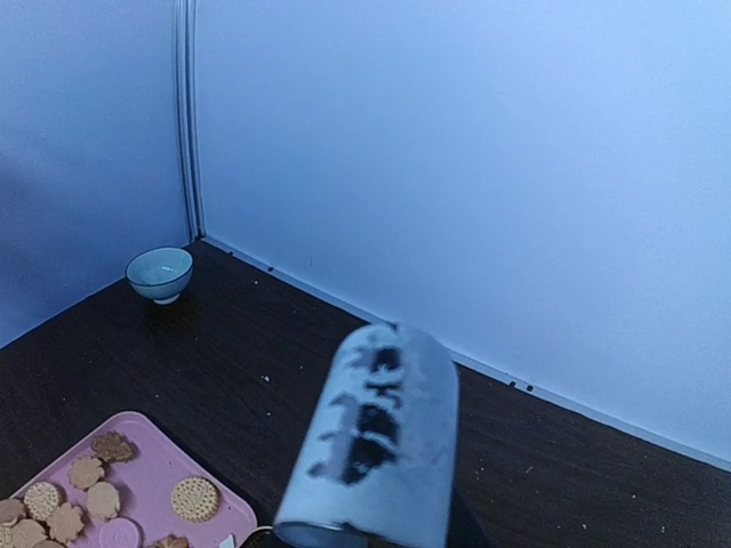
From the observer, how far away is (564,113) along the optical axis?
350mm

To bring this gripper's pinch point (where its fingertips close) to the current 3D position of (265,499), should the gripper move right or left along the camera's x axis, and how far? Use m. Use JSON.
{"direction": "left", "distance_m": 0.105}

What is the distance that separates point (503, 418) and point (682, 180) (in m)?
0.346

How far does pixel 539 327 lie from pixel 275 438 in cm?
35.0

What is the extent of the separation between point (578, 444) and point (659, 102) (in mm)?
402

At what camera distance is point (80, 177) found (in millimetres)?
510

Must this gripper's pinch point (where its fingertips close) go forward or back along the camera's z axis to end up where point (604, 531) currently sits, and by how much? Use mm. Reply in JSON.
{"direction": "back", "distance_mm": 41}

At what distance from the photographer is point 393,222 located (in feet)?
1.709

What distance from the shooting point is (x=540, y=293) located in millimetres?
448

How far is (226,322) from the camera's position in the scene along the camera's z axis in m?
0.541

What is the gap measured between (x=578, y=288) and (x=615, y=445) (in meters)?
0.216

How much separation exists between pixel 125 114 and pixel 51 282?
12.52 inches

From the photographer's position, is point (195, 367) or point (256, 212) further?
point (256, 212)

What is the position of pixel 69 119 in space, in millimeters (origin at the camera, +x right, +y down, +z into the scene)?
(-481, -243, 454)

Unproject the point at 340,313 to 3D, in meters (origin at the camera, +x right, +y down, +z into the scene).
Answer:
(-0.046, 0.064, 0.588)

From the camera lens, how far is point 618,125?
1.061ft

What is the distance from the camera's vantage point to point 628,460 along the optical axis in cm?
37.4

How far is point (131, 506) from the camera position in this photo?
0.282m

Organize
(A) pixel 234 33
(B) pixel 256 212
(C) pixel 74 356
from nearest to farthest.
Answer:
(C) pixel 74 356 → (A) pixel 234 33 → (B) pixel 256 212

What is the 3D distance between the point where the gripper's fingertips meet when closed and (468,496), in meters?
0.326

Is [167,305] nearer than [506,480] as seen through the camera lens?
No

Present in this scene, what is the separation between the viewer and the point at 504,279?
468 mm

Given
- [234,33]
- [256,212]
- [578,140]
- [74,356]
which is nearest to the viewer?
[578,140]

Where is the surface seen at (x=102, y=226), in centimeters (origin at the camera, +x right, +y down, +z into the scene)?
(-48.3, -8.1, 57.8)

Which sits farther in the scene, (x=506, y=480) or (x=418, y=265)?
(x=418, y=265)

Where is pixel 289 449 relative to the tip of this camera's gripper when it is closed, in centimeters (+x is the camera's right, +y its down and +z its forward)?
(-8.9, 13.6, 28.9)

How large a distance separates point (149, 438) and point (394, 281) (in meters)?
0.388
